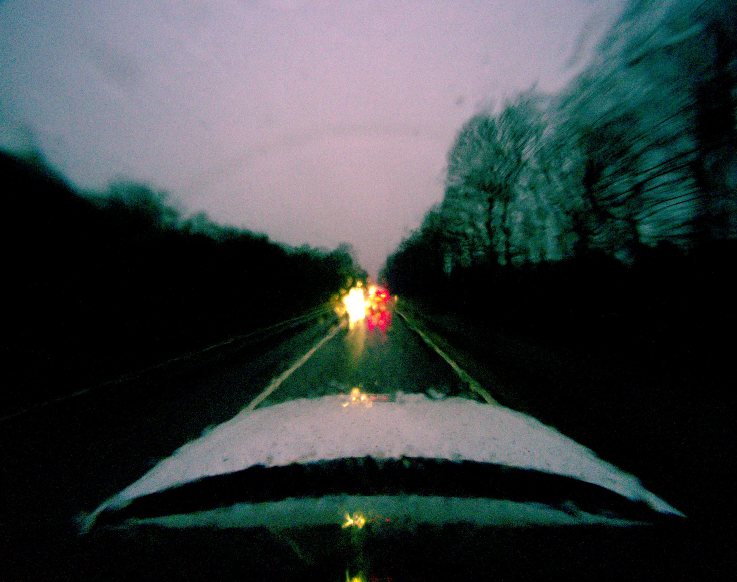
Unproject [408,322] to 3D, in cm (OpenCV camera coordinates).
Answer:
(175, 166, 1387)

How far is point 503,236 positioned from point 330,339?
19.8m

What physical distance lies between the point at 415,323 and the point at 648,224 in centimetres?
1004

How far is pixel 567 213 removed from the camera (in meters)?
12.8

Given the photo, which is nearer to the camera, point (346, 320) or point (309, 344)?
point (309, 344)

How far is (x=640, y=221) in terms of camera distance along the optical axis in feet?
34.9

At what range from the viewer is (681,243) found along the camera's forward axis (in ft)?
30.7

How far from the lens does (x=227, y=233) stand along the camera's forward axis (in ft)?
96.7

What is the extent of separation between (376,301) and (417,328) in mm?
13828

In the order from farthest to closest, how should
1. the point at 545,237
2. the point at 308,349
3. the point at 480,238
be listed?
the point at 480,238 > the point at 545,237 > the point at 308,349

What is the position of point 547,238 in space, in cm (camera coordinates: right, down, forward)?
(1225, -353, 1942)

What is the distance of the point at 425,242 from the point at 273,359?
34.5 meters

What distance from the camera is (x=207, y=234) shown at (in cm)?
2983

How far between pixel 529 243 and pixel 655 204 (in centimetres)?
1167

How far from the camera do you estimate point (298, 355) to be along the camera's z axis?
6.60m

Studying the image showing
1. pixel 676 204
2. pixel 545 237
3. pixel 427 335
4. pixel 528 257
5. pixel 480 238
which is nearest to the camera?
pixel 427 335

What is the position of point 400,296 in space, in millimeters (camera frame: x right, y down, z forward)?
(3454, 922, 34968)

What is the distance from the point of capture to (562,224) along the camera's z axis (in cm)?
1291

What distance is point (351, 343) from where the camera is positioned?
785 centimetres

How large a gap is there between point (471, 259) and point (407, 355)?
23.4 meters

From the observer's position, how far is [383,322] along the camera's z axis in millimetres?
25025

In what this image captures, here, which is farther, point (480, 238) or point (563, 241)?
point (480, 238)
